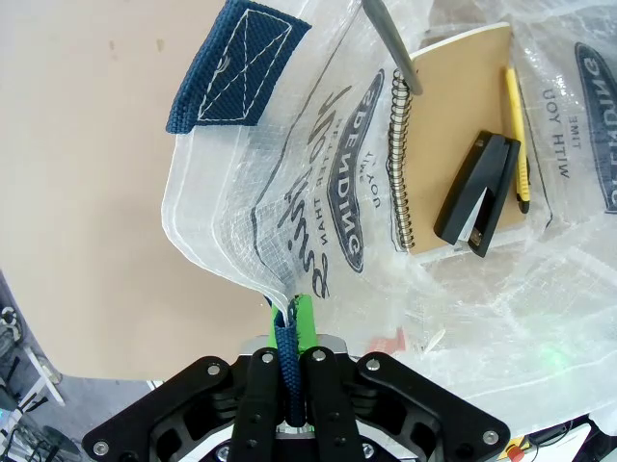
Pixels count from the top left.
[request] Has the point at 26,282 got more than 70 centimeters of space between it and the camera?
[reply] no
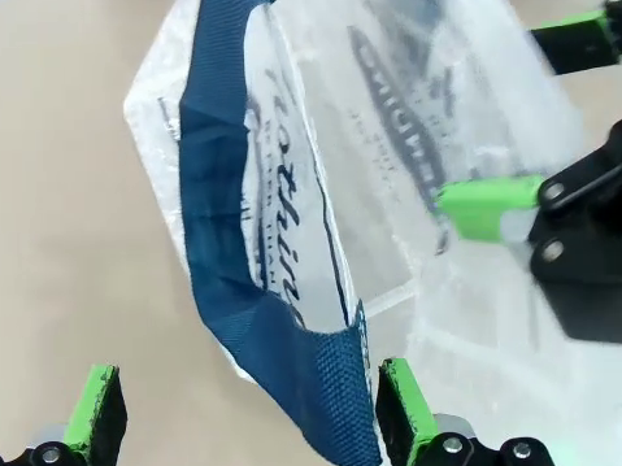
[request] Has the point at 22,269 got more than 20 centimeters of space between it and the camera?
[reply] yes
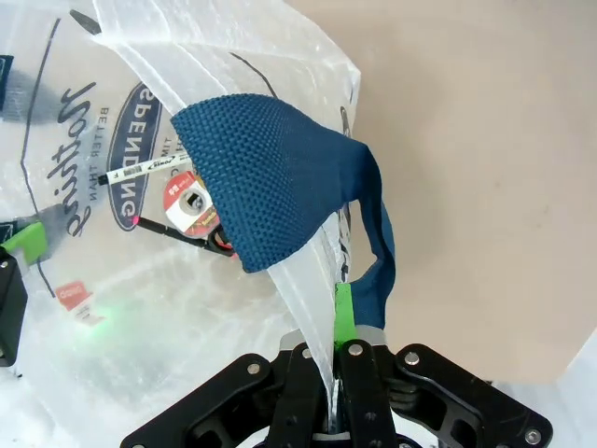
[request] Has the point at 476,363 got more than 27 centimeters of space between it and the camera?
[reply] yes
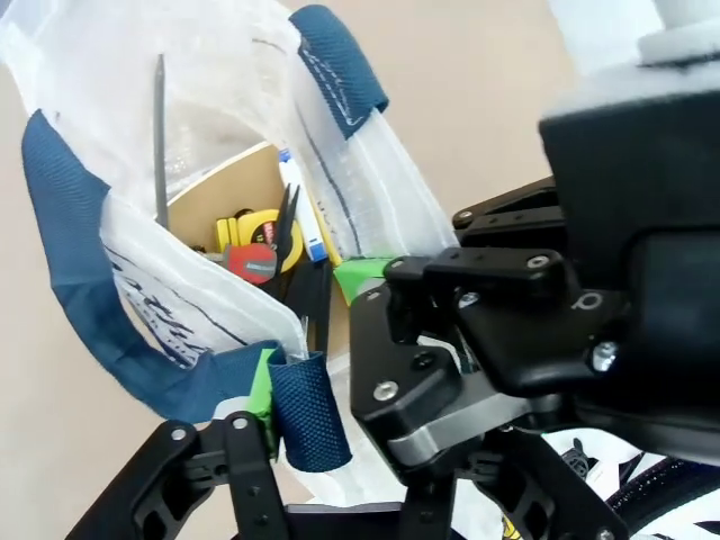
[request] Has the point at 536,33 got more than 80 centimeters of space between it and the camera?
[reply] no
